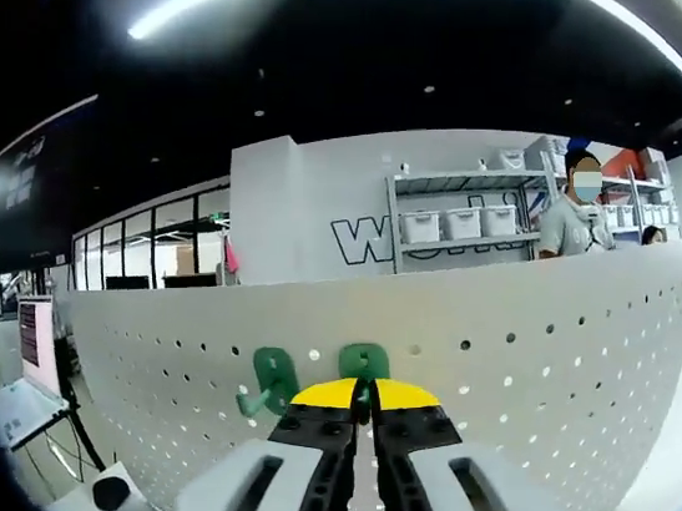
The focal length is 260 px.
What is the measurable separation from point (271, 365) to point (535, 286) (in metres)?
0.149

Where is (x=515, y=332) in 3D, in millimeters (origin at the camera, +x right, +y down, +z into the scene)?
(89, 40, 110)

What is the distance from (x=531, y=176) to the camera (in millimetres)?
1922

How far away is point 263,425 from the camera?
5.40 inches

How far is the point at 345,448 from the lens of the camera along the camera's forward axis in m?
0.057

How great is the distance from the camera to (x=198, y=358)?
14.7cm

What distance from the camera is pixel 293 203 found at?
2.654 meters

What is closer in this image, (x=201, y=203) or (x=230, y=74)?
(x=230, y=74)

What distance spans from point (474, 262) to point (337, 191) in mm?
1590

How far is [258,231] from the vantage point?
8.776 ft

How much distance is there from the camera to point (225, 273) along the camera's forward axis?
8.199 ft

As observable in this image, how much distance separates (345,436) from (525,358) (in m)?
0.108

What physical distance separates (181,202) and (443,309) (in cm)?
460.4

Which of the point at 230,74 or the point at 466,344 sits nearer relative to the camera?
the point at 466,344

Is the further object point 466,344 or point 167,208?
point 167,208

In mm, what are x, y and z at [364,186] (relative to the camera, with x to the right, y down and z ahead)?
(237, -706, 2622)

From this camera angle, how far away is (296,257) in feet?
8.581

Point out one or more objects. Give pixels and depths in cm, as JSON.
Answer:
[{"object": "seated green hook", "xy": [273, 378], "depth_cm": 13.4}, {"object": "white pegboard", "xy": [545, 360], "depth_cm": 10.5}]
